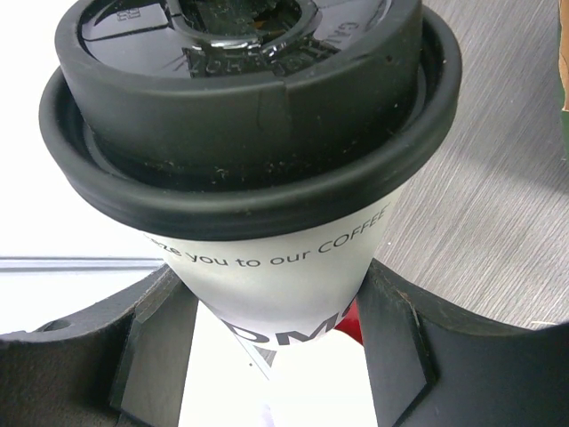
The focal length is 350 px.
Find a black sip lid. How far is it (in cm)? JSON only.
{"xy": [200, 119], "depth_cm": 4.6}
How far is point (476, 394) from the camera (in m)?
0.06
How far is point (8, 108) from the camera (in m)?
0.50
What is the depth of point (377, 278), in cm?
11.2
